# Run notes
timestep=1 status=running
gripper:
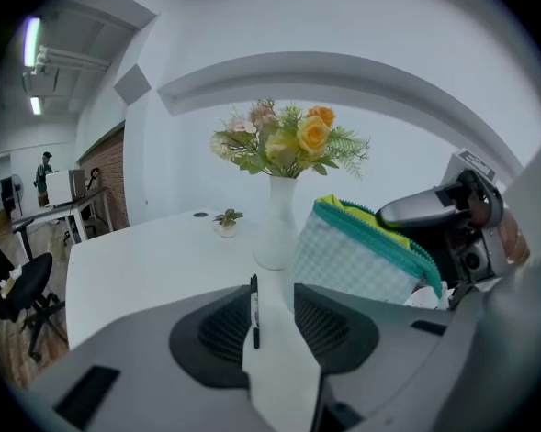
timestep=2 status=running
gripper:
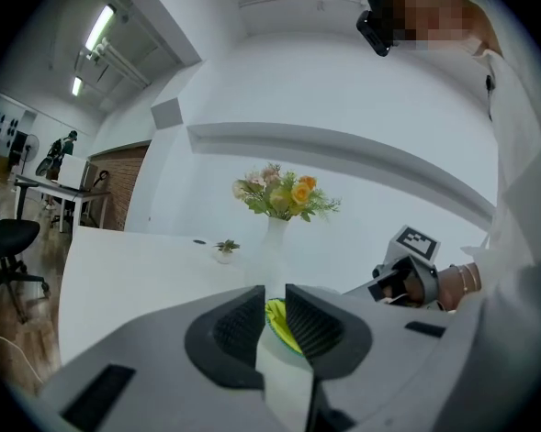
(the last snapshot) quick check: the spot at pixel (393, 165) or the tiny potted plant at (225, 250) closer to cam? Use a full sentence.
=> The nearer to the camera, of the spot at pixel (393, 165) and the tiny potted plant at (225, 250), is the tiny potted plant at (225, 250).
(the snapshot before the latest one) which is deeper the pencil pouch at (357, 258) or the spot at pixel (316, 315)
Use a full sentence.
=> Given the pencil pouch at (357, 258) and the spot at pixel (316, 315), the farther one from the lens is the pencil pouch at (357, 258).
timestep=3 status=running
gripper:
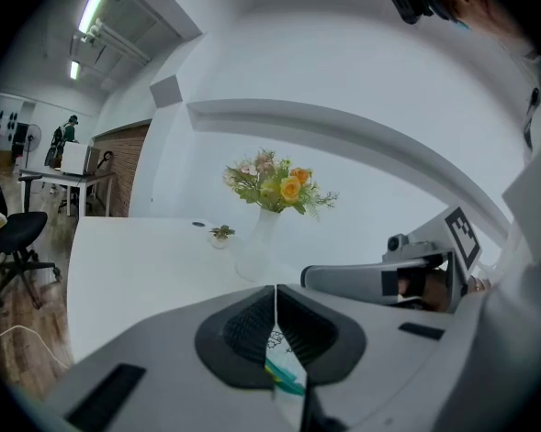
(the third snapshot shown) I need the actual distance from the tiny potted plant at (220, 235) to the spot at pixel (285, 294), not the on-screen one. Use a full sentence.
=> The estimated distance from the spot at pixel (285, 294) to the tiny potted plant at (220, 235) is 425mm.
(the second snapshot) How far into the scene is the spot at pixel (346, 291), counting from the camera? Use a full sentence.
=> In camera coordinates, the spot at pixel (346, 291) has a depth of 622mm.
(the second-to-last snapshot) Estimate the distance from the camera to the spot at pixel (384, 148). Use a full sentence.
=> As far as I can tell, the spot at pixel (384, 148) is 547mm from the camera.
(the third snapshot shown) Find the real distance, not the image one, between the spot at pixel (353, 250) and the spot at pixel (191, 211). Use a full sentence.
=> The segment joining the spot at pixel (353, 250) and the spot at pixel (191, 211) has a length of 1054mm.
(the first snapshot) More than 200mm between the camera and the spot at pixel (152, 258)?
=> Yes.
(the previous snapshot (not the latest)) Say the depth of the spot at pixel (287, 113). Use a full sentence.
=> The distance between the lens and the spot at pixel (287, 113) is 663mm.
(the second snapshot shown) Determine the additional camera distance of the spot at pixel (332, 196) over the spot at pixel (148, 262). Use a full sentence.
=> Depth-wise, the spot at pixel (332, 196) exceeds the spot at pixel (148, 262) by 422mm.
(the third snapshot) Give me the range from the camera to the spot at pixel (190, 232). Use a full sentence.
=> Looking through the camera, the spot at pixel (190, 232) is about 532mm away.
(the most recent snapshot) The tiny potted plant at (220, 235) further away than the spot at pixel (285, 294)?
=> Yes.
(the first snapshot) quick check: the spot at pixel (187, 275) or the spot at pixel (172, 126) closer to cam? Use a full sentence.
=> Out of the spot at pixel (187, 275) and the spot at pixel (172, 126), closest to the camera is the spot at pixel (187, 275).
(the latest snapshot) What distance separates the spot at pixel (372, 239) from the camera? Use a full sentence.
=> The depth of the spot at pixel (372, 239) is 603mm.
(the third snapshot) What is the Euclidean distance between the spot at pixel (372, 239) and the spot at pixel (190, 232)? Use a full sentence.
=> As the crow flies, the spot at pixel (372, 239) to the spot at pixel (190, 232) is 856mm.
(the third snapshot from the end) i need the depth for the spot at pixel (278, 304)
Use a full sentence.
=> Measured from the camera, the spot at pixel (278, 304) is 212mm away.
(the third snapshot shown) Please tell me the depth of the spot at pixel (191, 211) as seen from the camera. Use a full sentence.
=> The distance between the lens and the spot at pixel (191, 211) is 923mm.
